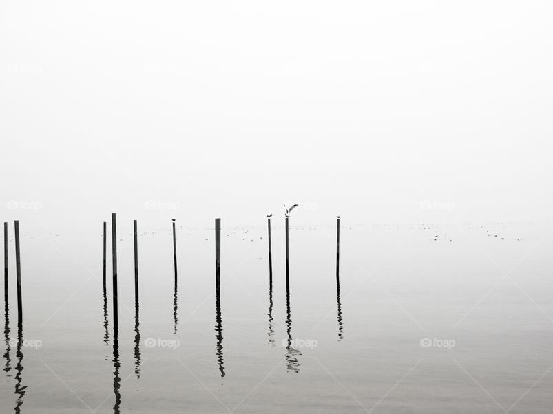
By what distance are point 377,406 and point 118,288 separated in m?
25.5

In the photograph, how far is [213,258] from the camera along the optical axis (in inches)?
2276

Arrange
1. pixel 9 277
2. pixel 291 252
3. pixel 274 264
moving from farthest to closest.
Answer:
1. pixel 291 252
2. pixel 274 264
3. pixel 9 277

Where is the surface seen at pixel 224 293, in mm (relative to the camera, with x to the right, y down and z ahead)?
(-2869, 4743, 33644)

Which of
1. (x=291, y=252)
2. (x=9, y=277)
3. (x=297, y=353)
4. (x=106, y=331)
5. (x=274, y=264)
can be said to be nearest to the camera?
(x=297, y=353)

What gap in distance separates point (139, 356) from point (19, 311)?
729 centimetres

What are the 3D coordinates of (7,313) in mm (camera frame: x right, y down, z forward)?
(-11498, 4559, 26425)

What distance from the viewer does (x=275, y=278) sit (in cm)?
4054

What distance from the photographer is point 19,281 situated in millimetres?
22798

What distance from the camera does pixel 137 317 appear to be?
2521 centimetres

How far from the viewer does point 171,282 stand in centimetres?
3839

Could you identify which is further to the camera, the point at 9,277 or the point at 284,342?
the point at 9,277

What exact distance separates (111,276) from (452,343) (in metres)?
28.4

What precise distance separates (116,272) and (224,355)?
17.7 ft

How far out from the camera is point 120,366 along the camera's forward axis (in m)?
17.3

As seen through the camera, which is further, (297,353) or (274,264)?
(274,264)

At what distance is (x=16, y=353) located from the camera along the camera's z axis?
62.2 ft

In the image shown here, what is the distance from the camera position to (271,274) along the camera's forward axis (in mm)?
34759

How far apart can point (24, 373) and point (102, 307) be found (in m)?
11.8

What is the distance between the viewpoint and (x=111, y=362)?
698 inches

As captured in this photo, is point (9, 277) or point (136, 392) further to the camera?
point (9, 277)

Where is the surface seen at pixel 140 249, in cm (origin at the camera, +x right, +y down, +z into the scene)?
(-1642, 519, 7409)

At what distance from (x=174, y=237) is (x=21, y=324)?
653 inches
